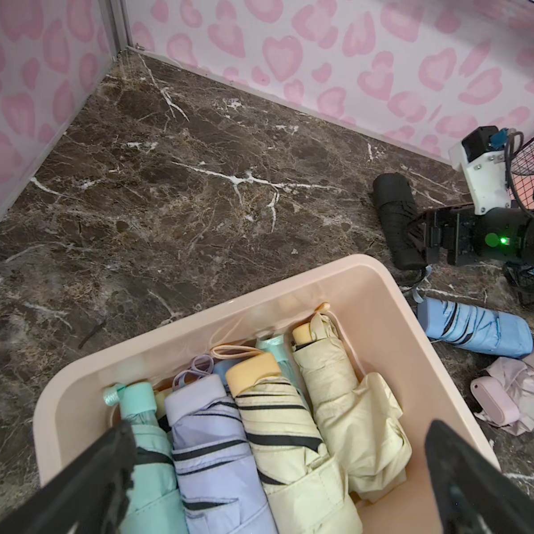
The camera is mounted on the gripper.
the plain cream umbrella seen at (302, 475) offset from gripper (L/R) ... right 18 mm
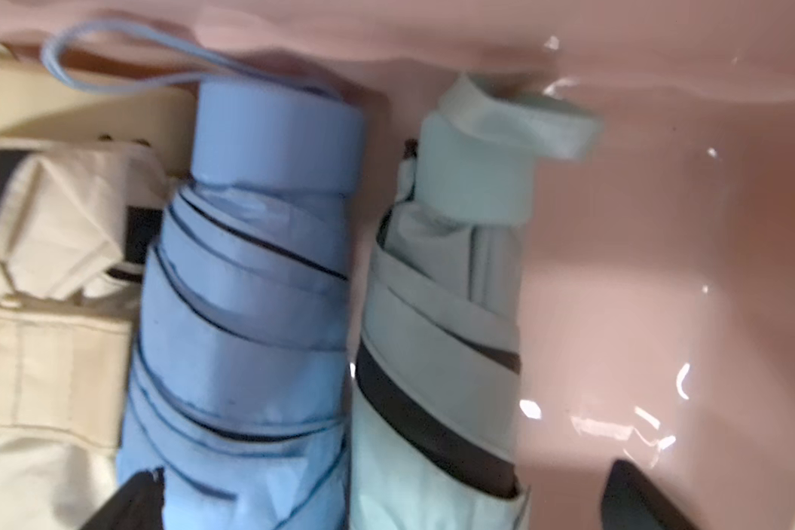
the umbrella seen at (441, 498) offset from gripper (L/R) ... right 14 mm
